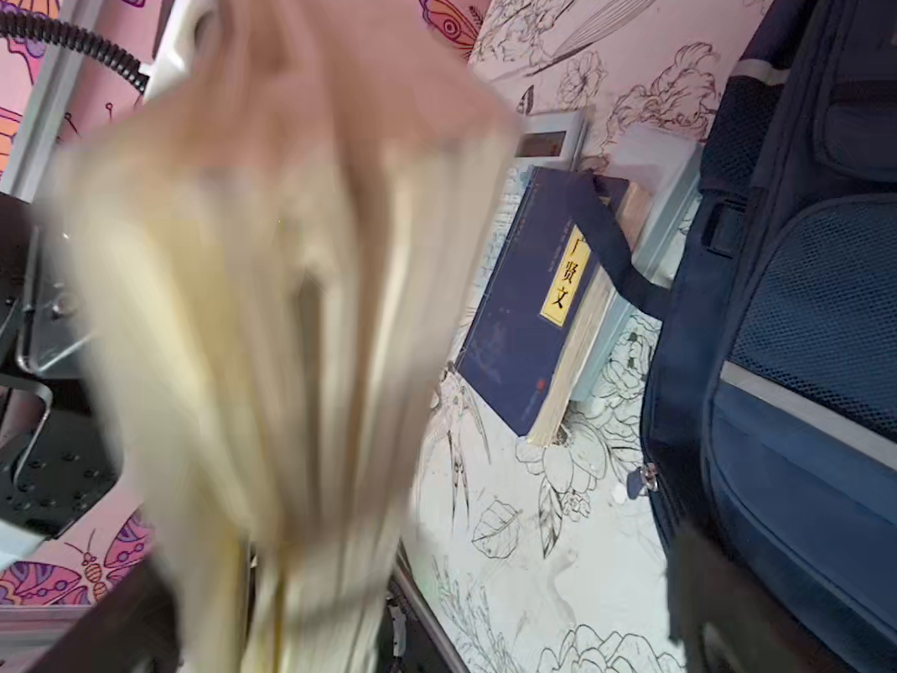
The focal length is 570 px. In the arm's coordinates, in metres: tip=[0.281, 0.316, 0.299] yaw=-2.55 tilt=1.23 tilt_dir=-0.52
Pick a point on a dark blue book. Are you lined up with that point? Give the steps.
Dark blue book: at (542, 274)
Where the gripper would land, going straight down: (880, 608)
Error right in the picture: about -0.163 m
Error up in the picture: about 0.213 m
Picture right, in the arm's axes = (cos(yaw), sin(yaw)) = (cos(-2.55), sin(-2.55)) = (-0.830, -0.558)
Picture up, in the arm's axes = (-sin(yaw), cos(yaw)) = (0.558, -0.830)
Move = error right * picture right + error up * picture up = -0.163 * (-0.830, -0.558) + 0.213 * (0.558, -0.830) = (0.254, -0.086) m
Goal = tip + move = (0.281, 0.316) + (0.254, -0.086) = (0.535, 0.230) m
Length of the move = sqrt(0.254^2 + (-0.086)^2) = 0.268 m
Lined up (within 0.02 m)? 0.268 >= 0.02, so no
